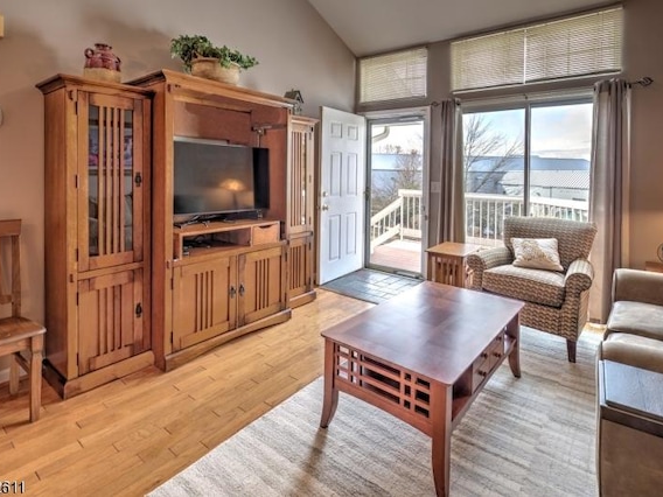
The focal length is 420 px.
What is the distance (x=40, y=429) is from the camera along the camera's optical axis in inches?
84.2

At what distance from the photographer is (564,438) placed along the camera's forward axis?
2.07 m

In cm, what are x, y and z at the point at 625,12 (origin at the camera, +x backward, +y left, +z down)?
(-355, -250, -201)

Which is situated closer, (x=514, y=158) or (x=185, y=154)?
(x=185, y=154)

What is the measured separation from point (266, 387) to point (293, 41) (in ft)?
11.4

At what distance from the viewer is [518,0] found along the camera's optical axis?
383 centimetres

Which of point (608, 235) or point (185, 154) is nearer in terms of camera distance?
point (185, 154)

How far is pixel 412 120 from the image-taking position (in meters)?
5.06

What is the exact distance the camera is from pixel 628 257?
3.63 meters

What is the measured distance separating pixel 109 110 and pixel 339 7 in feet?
9.90

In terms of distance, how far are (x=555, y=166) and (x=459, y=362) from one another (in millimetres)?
3149

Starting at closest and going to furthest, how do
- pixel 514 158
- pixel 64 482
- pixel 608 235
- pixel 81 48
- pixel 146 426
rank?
pixel 64 482 → pixel 146 426 → pixel 81 48 → pixel 608 235 → pixel 514 158

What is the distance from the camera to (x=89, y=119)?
2.43 meters

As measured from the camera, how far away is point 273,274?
358 centimetres

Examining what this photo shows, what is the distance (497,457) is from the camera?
1925mm

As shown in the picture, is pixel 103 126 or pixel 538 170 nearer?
pixel 103 126

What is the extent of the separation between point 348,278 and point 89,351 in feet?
10.1

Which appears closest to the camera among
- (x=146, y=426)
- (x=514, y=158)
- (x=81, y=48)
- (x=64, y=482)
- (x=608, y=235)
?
(x=64, y=482)

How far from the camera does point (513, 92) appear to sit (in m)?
4.18

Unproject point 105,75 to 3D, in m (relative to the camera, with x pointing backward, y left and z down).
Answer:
(-2.53, 1.35, -1.04)

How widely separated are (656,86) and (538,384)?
2.72 meters

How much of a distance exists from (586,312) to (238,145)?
3058 mm

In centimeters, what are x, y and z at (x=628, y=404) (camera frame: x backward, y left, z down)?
(-125, -90, 47)
